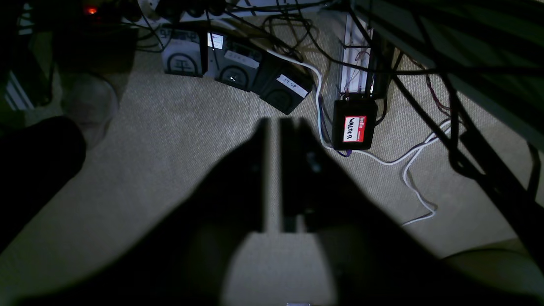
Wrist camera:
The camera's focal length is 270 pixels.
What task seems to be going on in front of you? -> It looks like work around cables and small electronic devices, though the exact task isn't clear.
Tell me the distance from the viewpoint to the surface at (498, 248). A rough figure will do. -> 41 inches
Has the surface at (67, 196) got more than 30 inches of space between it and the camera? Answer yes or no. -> yes
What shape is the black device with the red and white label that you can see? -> Roughly a rectangular box
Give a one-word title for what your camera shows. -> Cables
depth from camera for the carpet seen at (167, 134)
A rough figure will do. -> 31 inches
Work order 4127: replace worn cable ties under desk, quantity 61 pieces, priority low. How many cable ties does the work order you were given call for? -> 61 pieces
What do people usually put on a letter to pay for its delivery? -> A postage stamp
